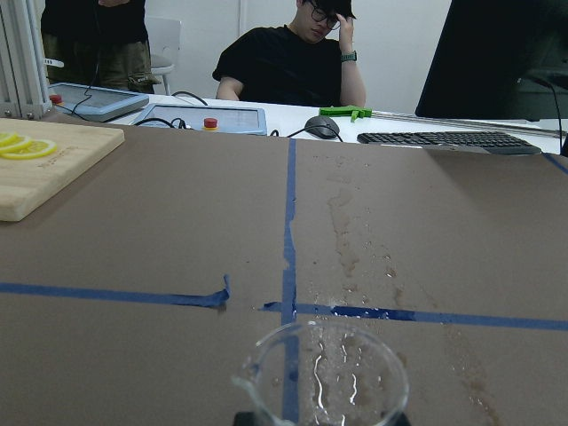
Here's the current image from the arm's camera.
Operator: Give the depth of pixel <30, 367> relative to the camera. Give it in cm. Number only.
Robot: 22.7
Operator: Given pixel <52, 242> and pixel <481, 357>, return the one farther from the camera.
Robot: pixel <52, 242>
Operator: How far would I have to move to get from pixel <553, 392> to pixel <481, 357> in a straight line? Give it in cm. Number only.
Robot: 4.1
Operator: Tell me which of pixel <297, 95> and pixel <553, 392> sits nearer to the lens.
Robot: pixel <553, 392>
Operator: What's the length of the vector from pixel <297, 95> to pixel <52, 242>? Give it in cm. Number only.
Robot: 134.9
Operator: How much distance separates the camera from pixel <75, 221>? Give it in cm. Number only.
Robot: 36.9
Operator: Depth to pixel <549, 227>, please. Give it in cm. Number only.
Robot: 43.5
